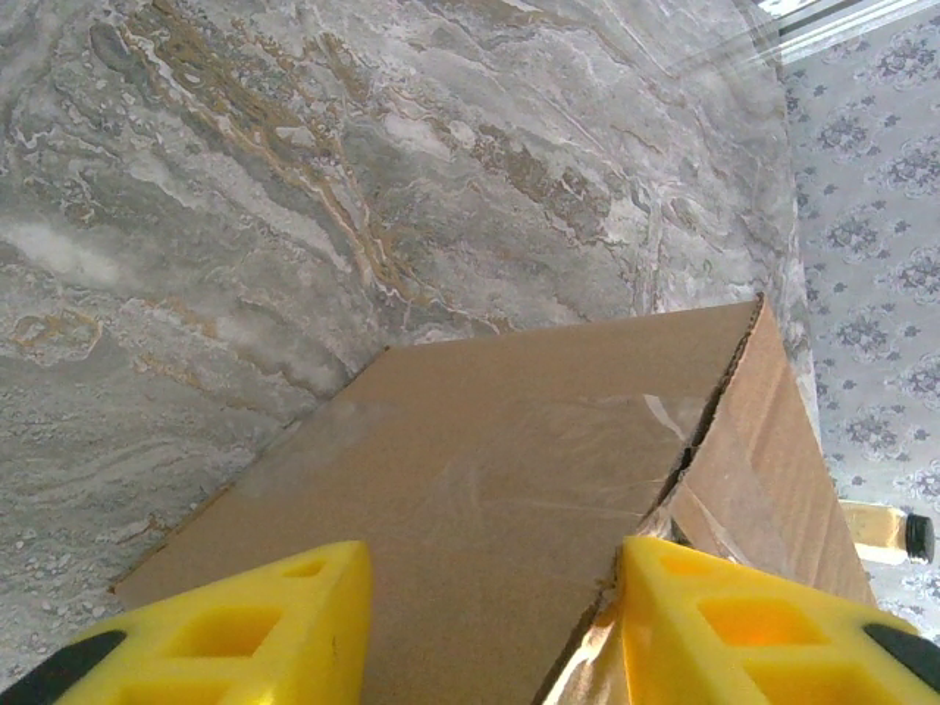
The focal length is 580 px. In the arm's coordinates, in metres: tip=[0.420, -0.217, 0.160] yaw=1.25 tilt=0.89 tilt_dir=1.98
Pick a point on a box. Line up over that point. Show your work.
Box: pixel (494, 466)
Going straight down, the gripper lands at: (373, 537)
Gap right in the picture ≈ 0.025 m
Gap up in the picture ≈ 0.014 m
Picture right, in the arm's axes = (cos(yaw), sin(yaw)) = (cos(1.25), sin(1.25)) = (0.315, 0.949)
Picture up, in the arm's axes = (-sin(yaw), cos(yaw)) = (-0.949, 0.315)
Move = gap right × picture right + gap up × picture up = 0.025 × (0.315, 0.949) + 0.014 × (-0.949, 0.315) = (-0.005, 0.028) m
Goal = tip + move = (0.420, -0.217) + (-0.005, 0.028) = (0.415, -0.189) m
Length of the move = √((-0.005)² + 0.028²) = 0.028 m
Already lined up (within 0.02 m)? 0.028 ≥ 0.02, so no
